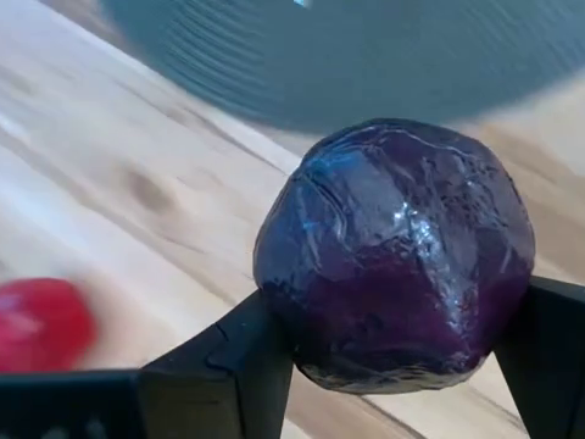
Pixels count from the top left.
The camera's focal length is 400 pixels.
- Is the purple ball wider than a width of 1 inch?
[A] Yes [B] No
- A
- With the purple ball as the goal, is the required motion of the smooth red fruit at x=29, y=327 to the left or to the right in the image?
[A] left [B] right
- B
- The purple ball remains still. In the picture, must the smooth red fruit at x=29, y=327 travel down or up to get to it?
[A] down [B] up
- B
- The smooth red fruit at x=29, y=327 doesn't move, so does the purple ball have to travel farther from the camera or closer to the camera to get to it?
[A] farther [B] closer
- A
